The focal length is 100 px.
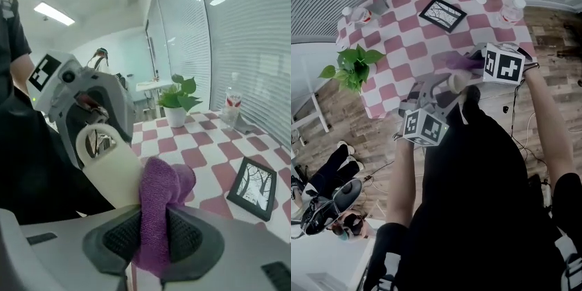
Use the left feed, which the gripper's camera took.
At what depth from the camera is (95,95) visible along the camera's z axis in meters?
0.130

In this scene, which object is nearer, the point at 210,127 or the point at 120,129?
the point at 120,129

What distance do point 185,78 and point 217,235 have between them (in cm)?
137.2

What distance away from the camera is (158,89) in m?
1.651

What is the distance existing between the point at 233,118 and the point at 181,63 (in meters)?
1.132

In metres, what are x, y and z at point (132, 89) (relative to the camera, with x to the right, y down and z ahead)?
(-0.418, -1.738, 3.087)

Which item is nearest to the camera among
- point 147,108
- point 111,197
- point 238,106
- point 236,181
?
point 111,197

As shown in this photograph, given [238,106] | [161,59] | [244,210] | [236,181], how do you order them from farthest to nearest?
1. [161,59]
2. [238,106]
3. [236,181]
4. [244,210]

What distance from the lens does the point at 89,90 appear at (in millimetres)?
126

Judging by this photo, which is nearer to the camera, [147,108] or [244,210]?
[244,210]

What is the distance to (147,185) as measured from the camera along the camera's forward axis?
0.098 meters

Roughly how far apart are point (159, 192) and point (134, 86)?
3529mm

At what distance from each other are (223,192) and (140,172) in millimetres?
223

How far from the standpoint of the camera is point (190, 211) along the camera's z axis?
74mm

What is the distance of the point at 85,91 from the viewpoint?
129mm

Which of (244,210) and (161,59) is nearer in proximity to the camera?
(244,210)

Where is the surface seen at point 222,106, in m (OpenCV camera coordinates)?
(0.536, -0.289, 0.613)

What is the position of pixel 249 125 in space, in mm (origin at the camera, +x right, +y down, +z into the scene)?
(474, -101, 351)

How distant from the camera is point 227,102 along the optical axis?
0.995 ft

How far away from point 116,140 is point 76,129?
0.288 feet

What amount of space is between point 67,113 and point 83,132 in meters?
0.071

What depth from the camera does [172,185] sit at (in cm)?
9.7

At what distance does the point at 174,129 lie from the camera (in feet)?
1.486
